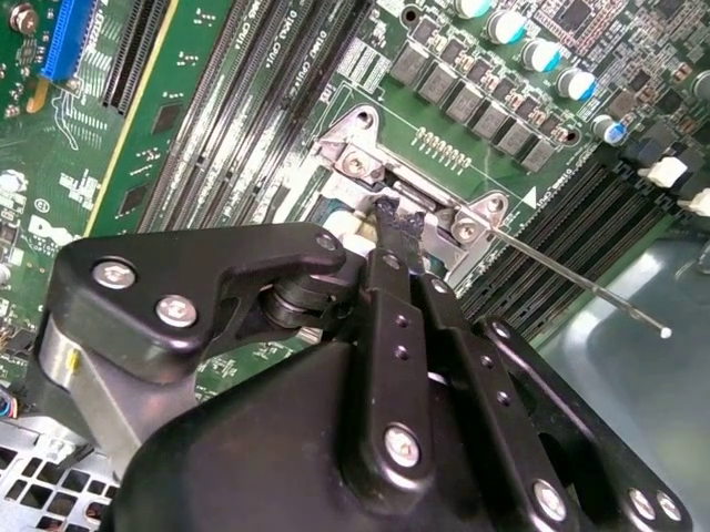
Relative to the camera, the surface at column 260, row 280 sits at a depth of 96 mm.
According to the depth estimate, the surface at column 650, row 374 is 150 mm from the camera.
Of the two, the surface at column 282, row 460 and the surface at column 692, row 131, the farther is the surface at column 692, row 131.
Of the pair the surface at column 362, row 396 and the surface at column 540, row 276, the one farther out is the surface at column 540, row 276.
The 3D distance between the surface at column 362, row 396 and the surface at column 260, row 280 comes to 38 mm.
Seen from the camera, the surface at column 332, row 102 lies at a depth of 138 mm.
